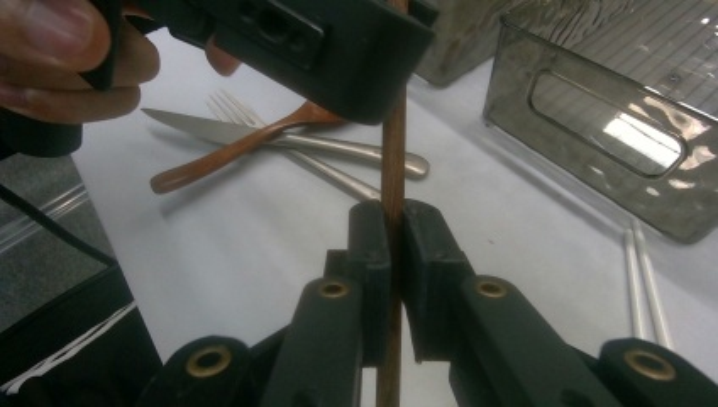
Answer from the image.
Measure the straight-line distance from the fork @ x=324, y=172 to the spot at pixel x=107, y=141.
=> About 19.3 centimeters.
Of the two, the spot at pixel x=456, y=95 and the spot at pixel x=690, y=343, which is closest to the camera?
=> The spot at pixel x=690, y=343.
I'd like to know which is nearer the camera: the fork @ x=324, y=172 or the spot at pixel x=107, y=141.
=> The fork @ x=324, y=172.
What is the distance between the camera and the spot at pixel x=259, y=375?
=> About 5.9 centimeters.
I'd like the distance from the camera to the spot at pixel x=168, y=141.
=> About 29.7 centimeters.
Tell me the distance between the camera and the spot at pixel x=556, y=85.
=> About 20.7 centimeters.
